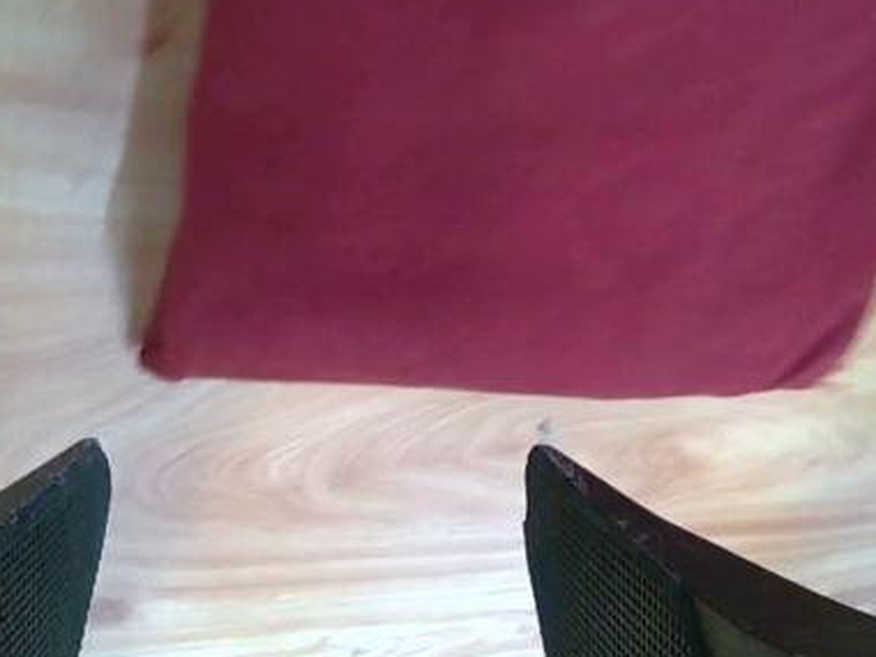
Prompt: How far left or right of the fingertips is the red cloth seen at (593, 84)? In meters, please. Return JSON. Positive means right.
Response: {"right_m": 0.056}

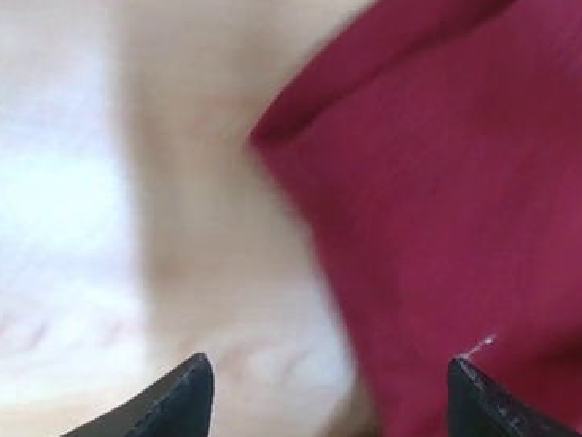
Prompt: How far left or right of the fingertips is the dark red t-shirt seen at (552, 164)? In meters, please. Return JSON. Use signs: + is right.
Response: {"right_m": 0.063}

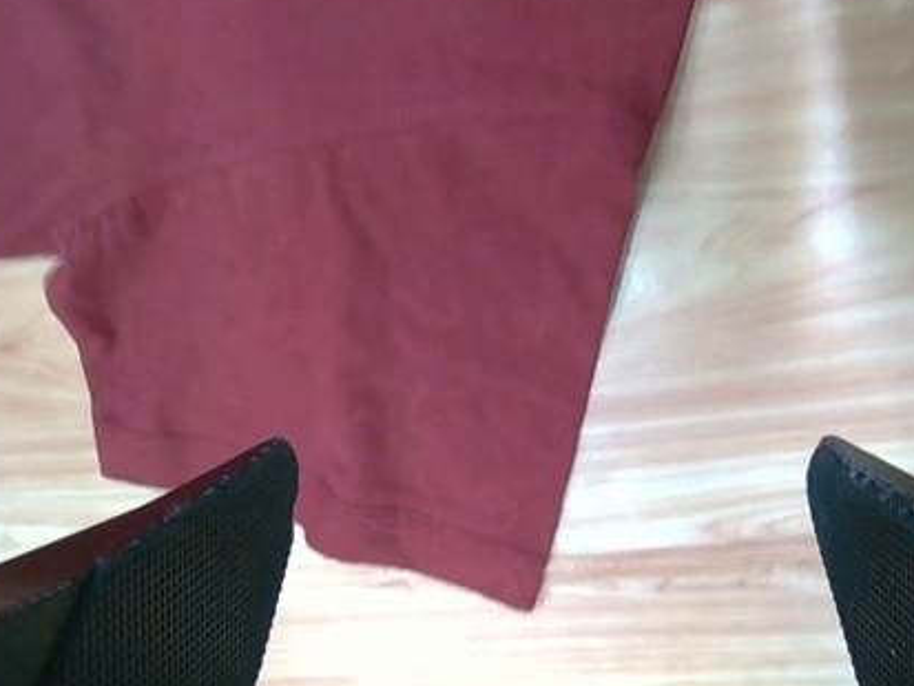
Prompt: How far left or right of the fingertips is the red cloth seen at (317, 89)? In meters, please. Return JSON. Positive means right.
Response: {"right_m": -0.077}

